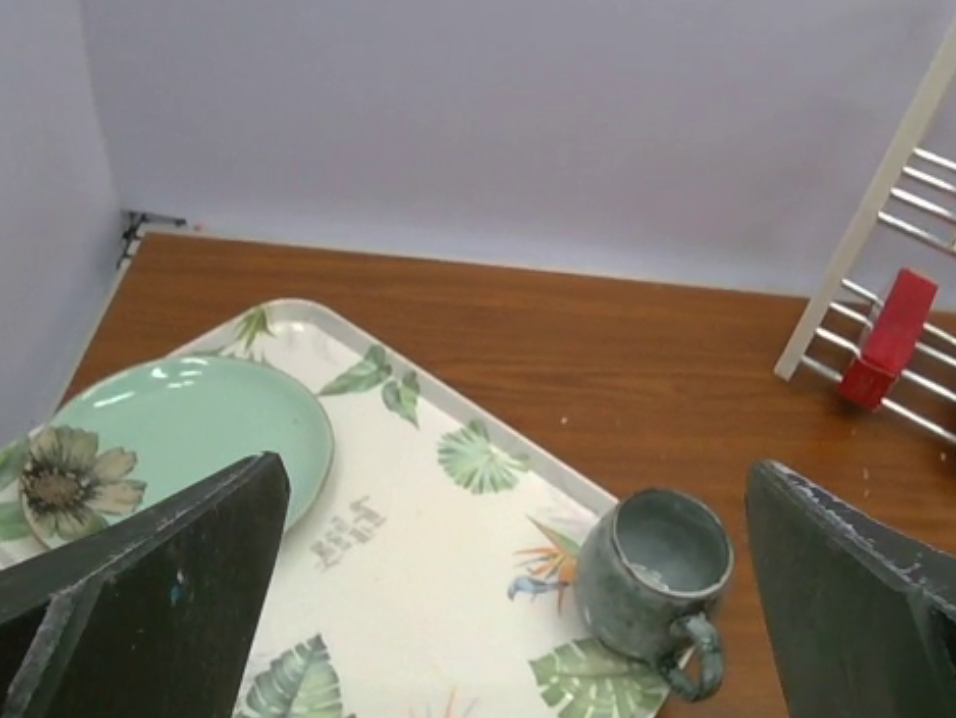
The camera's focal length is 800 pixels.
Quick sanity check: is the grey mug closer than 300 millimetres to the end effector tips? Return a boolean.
false

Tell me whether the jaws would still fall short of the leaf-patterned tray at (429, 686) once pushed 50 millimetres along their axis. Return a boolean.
true

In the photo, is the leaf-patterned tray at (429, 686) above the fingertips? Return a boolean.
false

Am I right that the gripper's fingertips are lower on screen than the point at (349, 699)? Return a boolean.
false

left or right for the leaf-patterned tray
left

